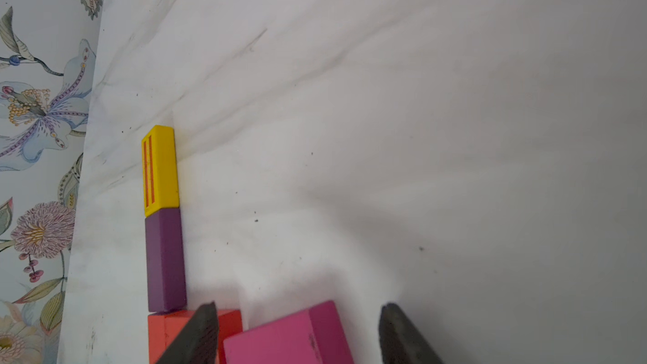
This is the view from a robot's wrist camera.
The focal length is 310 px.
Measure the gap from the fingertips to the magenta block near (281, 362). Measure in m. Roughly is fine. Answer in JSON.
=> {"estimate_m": 0.03}
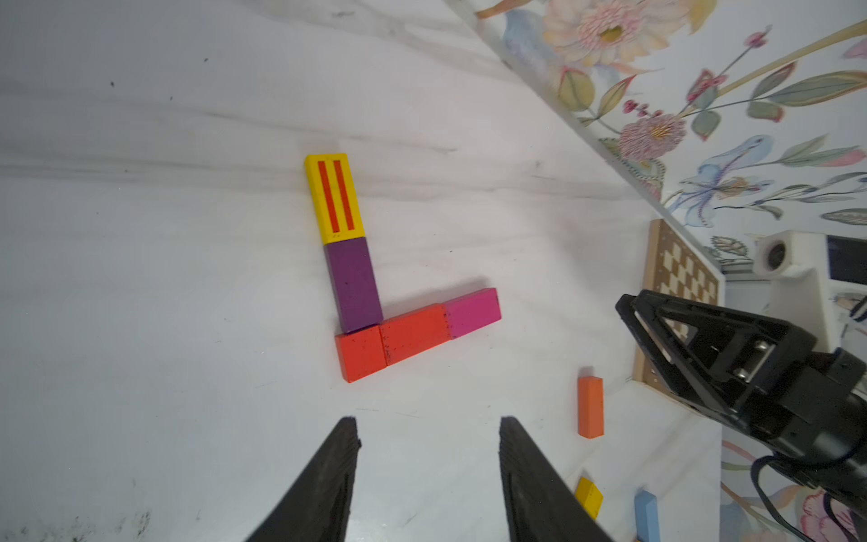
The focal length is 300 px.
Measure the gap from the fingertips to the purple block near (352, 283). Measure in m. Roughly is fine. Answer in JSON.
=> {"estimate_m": 0.14}
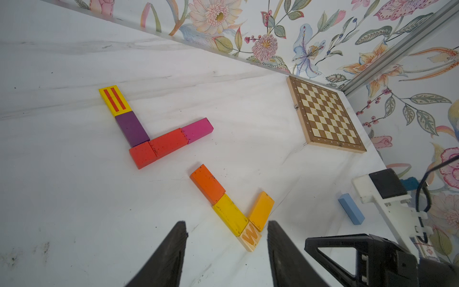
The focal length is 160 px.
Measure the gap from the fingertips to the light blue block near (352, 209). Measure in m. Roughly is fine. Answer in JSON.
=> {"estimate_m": 0.41}
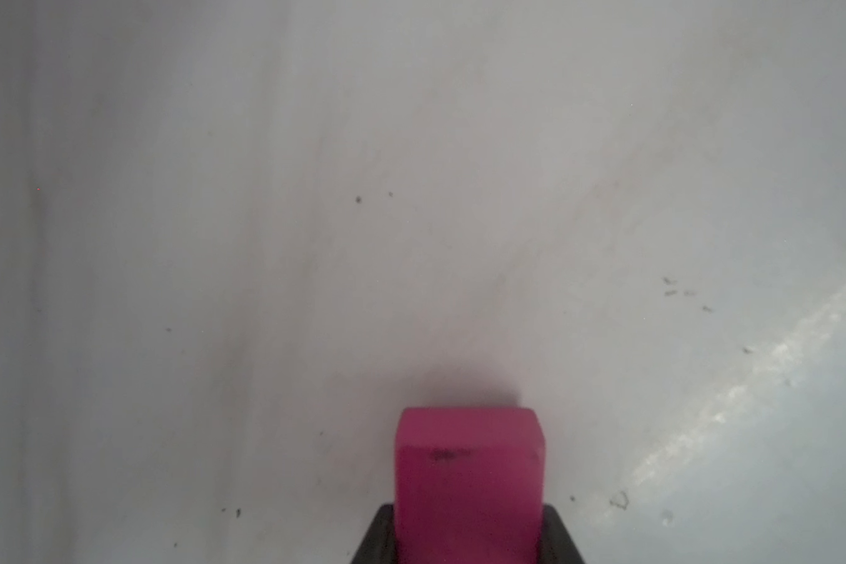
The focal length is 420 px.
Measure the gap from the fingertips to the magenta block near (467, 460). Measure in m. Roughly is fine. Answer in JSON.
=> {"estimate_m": 0.03}
